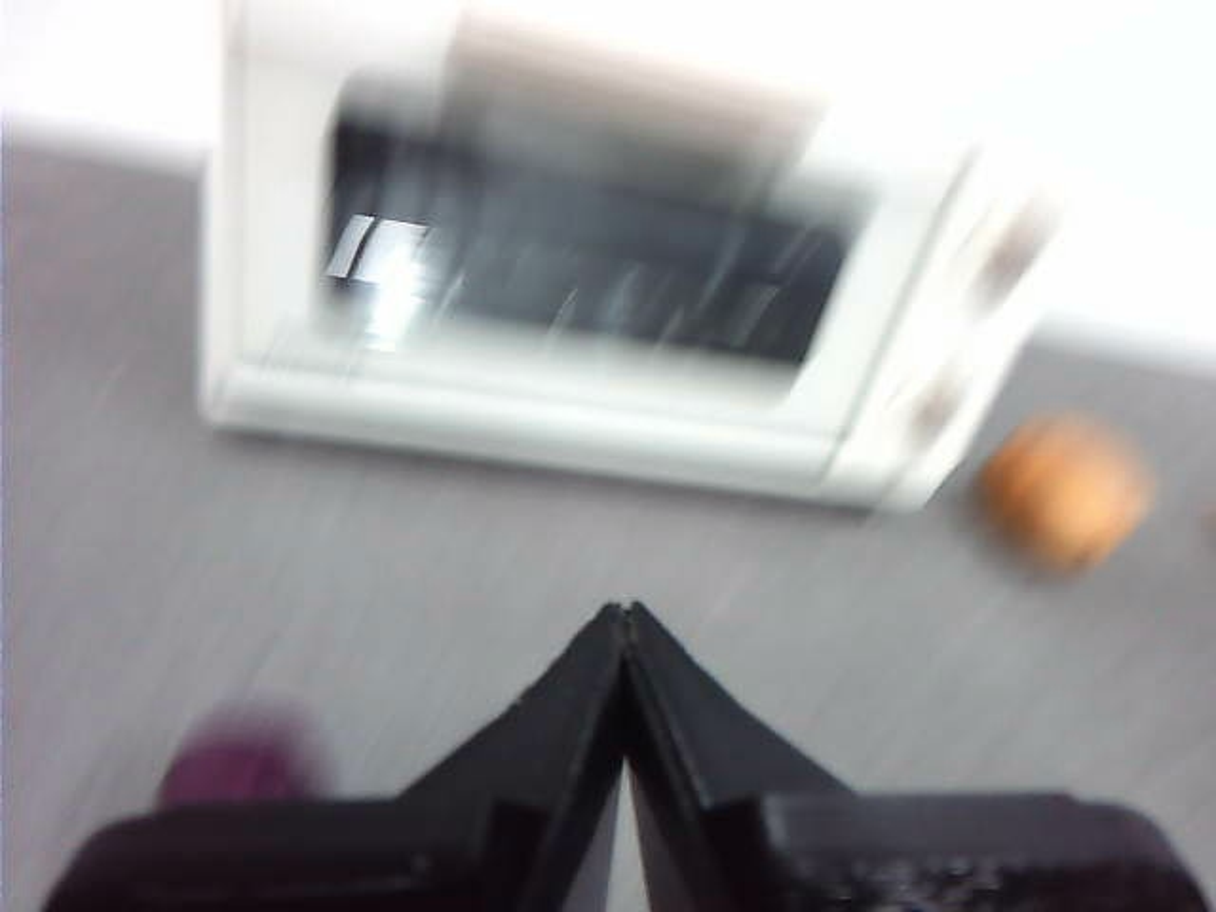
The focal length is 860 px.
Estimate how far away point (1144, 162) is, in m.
0.81
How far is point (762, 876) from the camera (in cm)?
5.2
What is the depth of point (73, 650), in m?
0.29
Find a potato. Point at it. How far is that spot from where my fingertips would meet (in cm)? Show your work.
Where the fingertips would meet: pixel (629, 664), depth ≈ 12.3 cm
Potato: pixel (1068, 493), depth ≈ 45.3 cm
Forward = object depth − fingertip depth = 45.3 − 12.3 = 33.0 cm
Right of the fingertips ≈ 23.2 cm
Down from the fingertips ≈ -1.1 cm
Straight-line distance = √(forward² + right² + down²) = √(33.0² + 23.2² + (-1.1)²) = 40.4 cm
